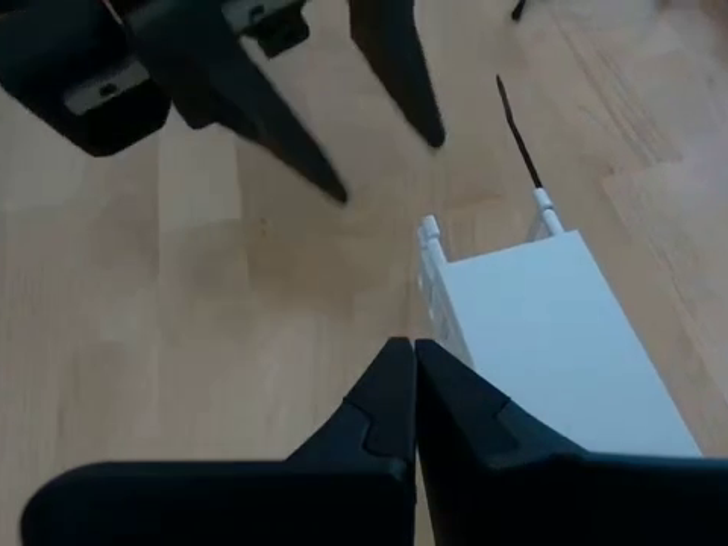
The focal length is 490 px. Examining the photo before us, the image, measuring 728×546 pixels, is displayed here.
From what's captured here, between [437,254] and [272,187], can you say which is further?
[272,187]

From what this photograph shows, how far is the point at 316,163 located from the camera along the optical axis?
0.168 meters

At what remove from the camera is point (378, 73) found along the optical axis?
7.49 inches

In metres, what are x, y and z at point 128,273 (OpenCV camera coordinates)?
(-0.112, 0.000, 0.236)

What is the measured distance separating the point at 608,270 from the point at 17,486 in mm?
257

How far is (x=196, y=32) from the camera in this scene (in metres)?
0.156

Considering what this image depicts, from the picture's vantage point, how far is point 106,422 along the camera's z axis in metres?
0.202

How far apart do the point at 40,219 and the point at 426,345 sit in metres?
0.243

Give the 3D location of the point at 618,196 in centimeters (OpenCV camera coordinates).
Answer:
(11.9, -3.6, 23.2)

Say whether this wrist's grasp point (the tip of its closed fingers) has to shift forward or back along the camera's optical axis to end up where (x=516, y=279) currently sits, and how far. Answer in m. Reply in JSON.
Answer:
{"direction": "forward", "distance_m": 0.049}

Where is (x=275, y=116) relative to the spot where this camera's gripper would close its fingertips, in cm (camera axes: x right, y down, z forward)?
(-4.0, -7.1, 5.6)

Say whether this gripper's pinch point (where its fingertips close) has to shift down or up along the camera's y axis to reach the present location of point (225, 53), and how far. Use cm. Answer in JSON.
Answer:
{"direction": "up", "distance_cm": 9.0}

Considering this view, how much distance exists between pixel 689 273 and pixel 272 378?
0.181 metres

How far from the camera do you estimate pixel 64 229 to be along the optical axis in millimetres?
253

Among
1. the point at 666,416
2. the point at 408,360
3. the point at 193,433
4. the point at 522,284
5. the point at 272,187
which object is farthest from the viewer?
the point at 272,187

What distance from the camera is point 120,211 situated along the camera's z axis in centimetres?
25.5

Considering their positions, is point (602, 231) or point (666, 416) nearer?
point (666, 416)

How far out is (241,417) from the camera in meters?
0.198

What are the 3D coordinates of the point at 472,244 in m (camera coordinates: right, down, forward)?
(0.049, -0.013, 0.226)

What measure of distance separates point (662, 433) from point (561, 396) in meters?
0.027

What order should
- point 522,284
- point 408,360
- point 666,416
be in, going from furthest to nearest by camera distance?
point 522,284, point 666,416, point 408,360

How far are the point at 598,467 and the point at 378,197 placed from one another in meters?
0.215

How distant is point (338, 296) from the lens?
22.0 centimetres

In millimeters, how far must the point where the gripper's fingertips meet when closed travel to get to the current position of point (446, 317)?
59

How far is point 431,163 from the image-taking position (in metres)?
0.252

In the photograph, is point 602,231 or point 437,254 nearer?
point 437,254

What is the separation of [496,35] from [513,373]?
0.753ft
